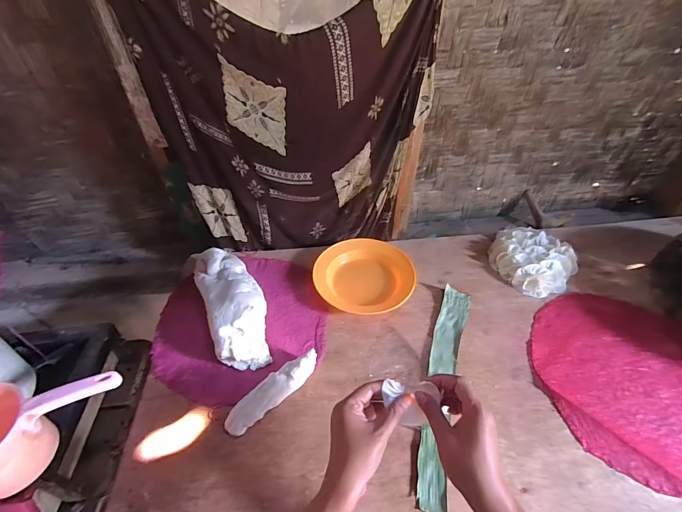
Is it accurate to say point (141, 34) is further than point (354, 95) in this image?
No

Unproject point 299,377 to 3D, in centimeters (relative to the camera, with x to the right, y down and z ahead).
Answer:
(-7.0, 20.4, 57.0)

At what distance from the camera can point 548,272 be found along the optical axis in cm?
74.7

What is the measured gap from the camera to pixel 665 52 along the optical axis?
0.802 metres

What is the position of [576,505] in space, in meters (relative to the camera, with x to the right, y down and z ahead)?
(0.328, 0.347, 0.472)

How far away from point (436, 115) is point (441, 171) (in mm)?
167

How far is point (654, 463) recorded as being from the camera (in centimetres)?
50.2

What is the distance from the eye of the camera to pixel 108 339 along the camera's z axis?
2.468ft

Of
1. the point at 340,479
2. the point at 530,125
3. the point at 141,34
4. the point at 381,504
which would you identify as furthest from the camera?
the point at 530,125

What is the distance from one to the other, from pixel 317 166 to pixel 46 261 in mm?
925

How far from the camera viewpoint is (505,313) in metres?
0.713

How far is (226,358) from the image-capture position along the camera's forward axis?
22.63 inches

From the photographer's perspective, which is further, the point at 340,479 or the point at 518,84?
the point at 518,84

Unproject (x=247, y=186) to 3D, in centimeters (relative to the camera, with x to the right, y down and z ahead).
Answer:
(-20.3, -15.1, 73.9)

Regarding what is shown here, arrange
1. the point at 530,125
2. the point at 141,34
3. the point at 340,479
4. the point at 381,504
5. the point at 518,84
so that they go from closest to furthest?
the point at 340,479, the point at 381,504, the point at 141,34, the point at 518,84, the point at 530,125

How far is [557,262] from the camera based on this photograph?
0.771m

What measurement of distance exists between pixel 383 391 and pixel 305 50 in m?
0.561

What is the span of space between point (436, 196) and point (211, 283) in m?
0.685

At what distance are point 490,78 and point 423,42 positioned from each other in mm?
282

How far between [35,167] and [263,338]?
2.495ft

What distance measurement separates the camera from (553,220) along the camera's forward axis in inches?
40.73

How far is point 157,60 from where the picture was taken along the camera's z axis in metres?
0.564

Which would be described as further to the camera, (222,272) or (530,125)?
(530,125)
